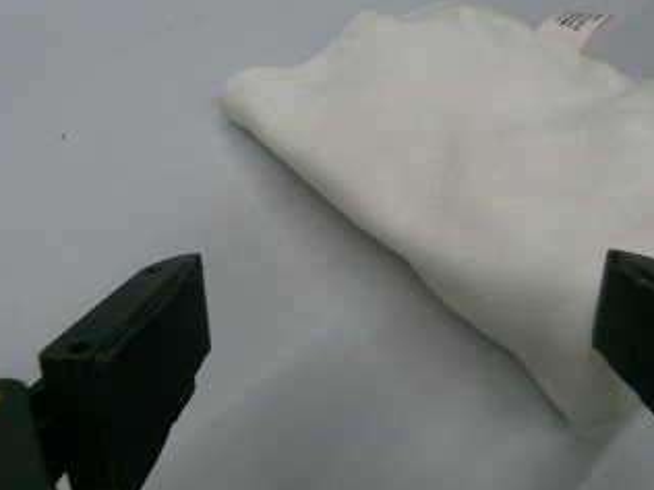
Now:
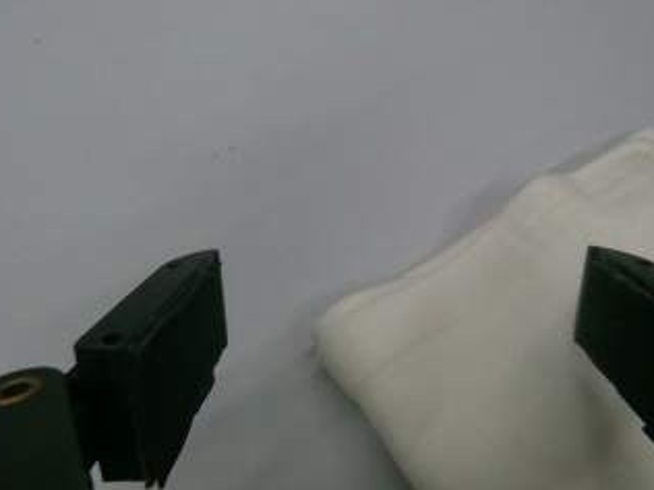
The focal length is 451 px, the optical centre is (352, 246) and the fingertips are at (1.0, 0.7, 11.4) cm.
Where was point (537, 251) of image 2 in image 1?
[372, 52]
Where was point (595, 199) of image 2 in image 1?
[396, 15]
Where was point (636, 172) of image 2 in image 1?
[433, 9]
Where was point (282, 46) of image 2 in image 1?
out of view
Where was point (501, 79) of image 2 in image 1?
out of view
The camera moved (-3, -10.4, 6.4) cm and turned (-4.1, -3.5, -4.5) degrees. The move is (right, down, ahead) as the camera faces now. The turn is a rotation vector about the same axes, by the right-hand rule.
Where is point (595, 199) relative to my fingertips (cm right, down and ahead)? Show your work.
Same point in image 1: (396, 15)
Lens distortion: small
Corrected for the turn = (396, 15) rotated by (4.1, 3.5, 4.5) degrees = (447, -24)
Disparity in y = -24 - 199 = -223 px
Pixels from centre = -24 - 246 = -270 px
Depth = (focal length * move down - pixels from centre * move ahead) / disparity = (451 * (-10.4) - (-270) * 6.4) / (-223) = (-4690.4 - (-1728)) / (-223) = -2962.4 / (-223) = 13.3 cm
Right of the camera = (x - centre x) * depth / focal length = (595 - 352) * 13.3 / 451 = 7.2 cm
Down from the camera = (y - centre y) * depth / focal length = (199 - 246) * 13.3 / 451 = -1.4 cm
Offset = (right, down, depth) - fingertips = (7.2, -1.4, 13.3) - (1.0, 0.7, 11.4) = (6.2, -2.1, 1.9) cm
Between the fingers? no
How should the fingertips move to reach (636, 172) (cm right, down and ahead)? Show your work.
Same point in image 1: (433, 9)
Lens distortion: small
Corrected for the turn = (433, 9) rotated by (4.1, 3.5, 4.5) degrees = (487, -29)
Disparity in y = -29 - 172 = -201 px
Pixels from centre = -29 - 246 = -275 px
Depth = (focal length * move down - pixels from centre * move ahead) / disparity = (451 * (-10.4) - (-275) * 6.4) / (-201) = (-4690.4 - (-1760)) / (-201) = -2930.4 / (-201) = 14.6 cm
Right of the camera = (x - centre x) * depth / focal length = (636 - 352) * 14.6 / 451 = 9.2 cm
Down from the camera = (y - centre y) * depth / focal length = (172 - 246) * 14.6 / 451 = -2.4 cm
Offset = (right, down, depth) - fingertips = (9.2, -2.4, 14.6) - (1.0, 0.7, 11.4) = (8.2, -3.1, 3.2) cm
Between the fingers? no
